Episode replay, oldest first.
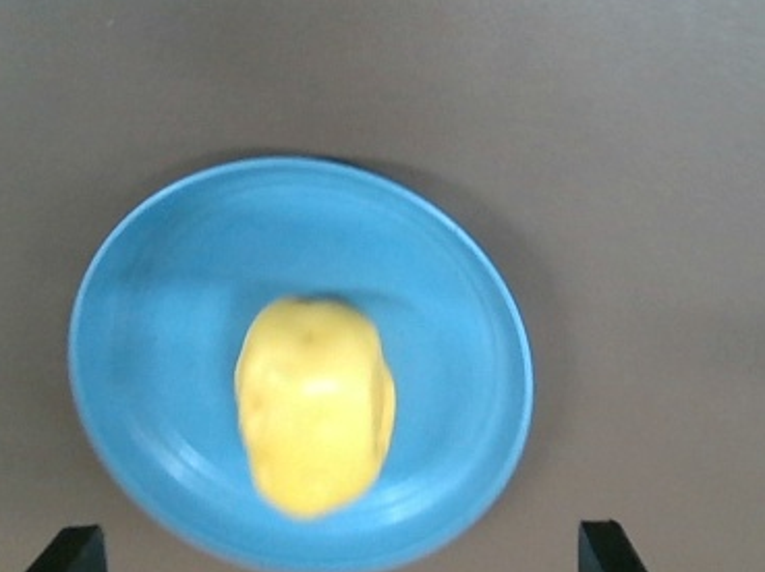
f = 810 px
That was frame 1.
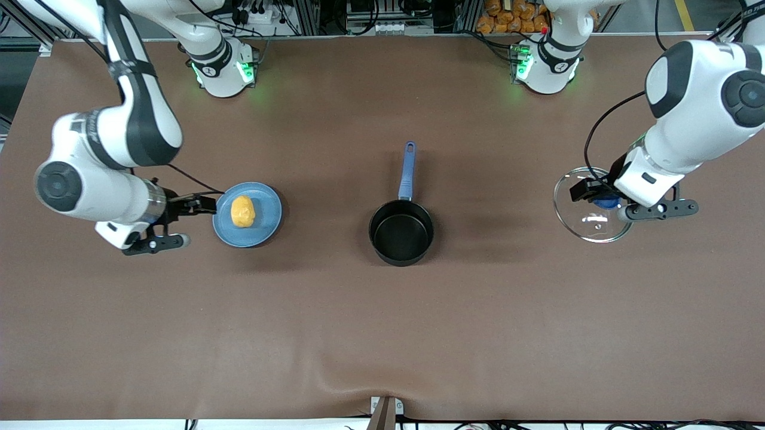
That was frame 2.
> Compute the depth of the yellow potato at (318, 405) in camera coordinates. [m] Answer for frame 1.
Looking through the camera, the yellow potato at (318, 405) is about 0.307m away.
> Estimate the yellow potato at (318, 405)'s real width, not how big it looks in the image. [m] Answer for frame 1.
To fit around the yellow potato at (318, 405), the fingers should spread 0.064m.
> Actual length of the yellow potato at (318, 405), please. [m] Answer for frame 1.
The overall length of the yellow potato at (318, 405) works out to 0.090m.
